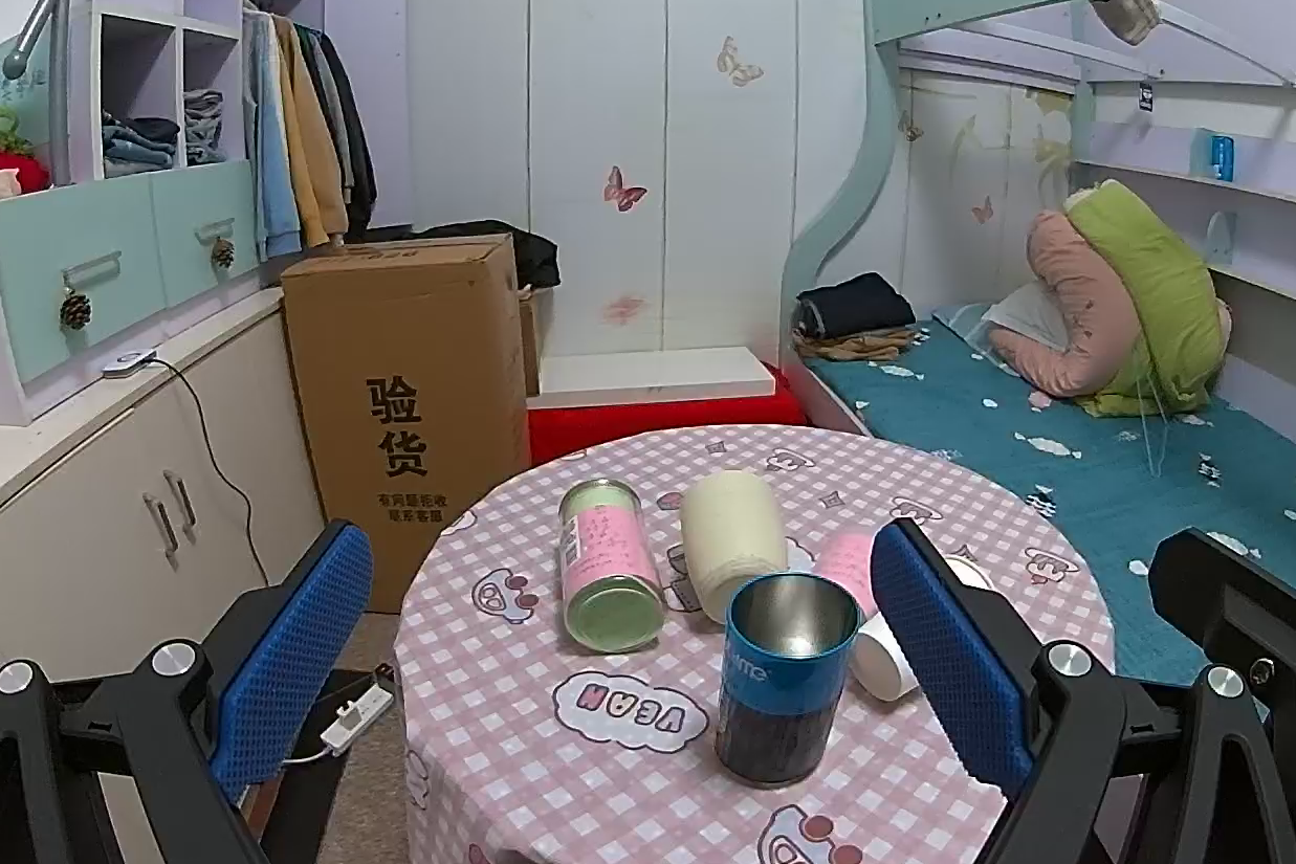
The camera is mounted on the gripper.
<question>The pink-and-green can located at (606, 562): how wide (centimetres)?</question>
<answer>6.4 cm</answer>
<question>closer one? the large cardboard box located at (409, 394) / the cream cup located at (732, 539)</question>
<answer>the cream cup</answer>
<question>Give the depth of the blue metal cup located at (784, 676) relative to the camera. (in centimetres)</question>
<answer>25.9 cm</answer>
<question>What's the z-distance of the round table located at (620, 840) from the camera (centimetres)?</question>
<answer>25.9 cm</answer>
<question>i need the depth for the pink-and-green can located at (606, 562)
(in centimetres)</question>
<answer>40.3 cm</answer>
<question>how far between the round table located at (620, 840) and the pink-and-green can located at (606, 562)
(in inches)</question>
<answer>7.2 in</answer>
